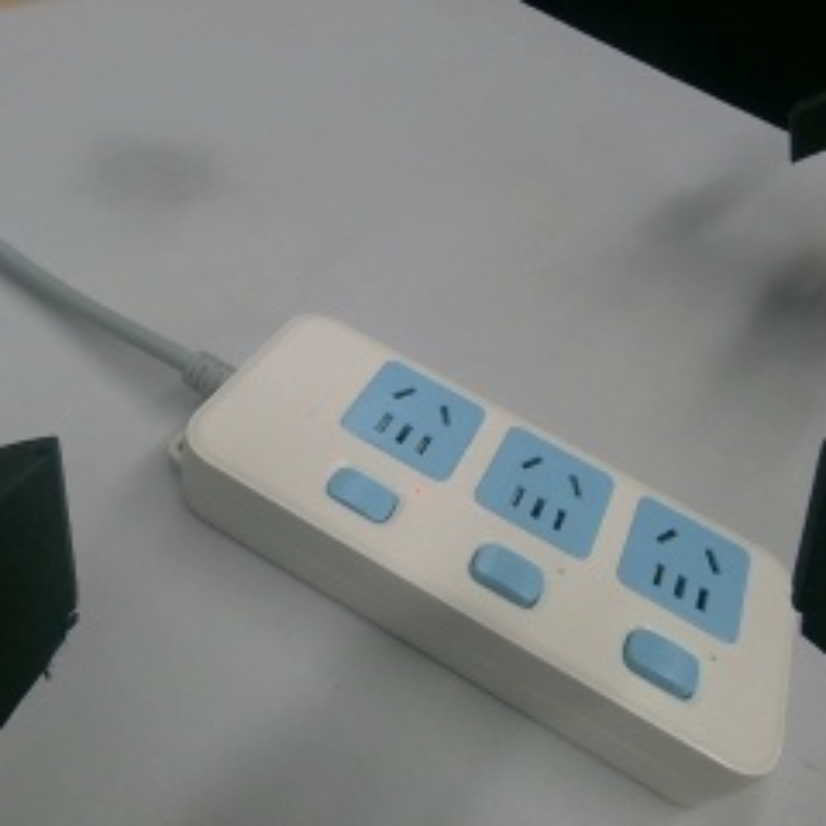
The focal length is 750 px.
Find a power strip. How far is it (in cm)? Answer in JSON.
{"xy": [593, 604], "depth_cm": 18.3}
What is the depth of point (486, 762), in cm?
18.1
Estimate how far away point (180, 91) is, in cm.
36.9
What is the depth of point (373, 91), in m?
0.413
